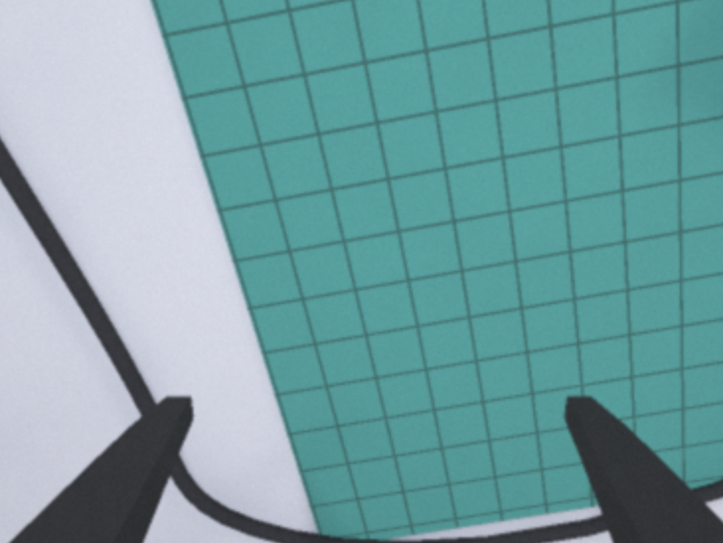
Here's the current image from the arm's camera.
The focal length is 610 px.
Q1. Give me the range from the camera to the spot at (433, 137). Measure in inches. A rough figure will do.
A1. 7in

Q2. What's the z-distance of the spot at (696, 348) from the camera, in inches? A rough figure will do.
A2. 9in

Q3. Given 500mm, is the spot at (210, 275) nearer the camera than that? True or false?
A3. True

